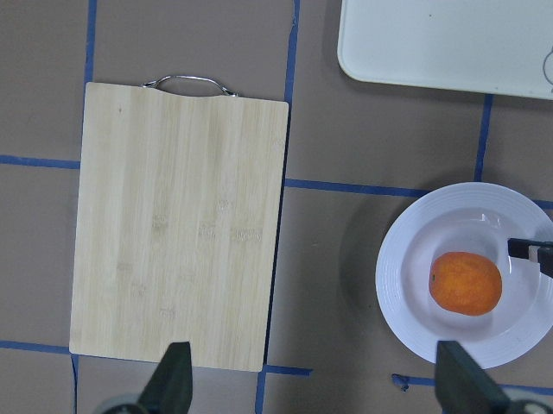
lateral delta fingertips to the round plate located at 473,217 Just about 219 mm to the right.
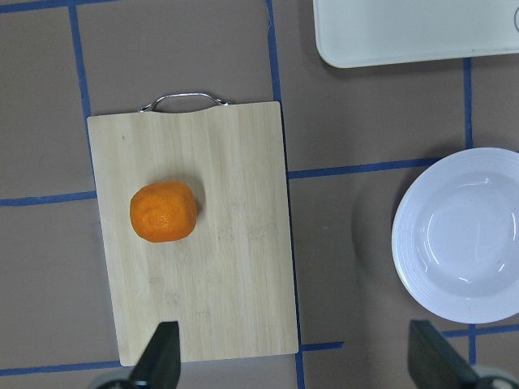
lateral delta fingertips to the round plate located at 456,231 Just about 247 mm to the right.
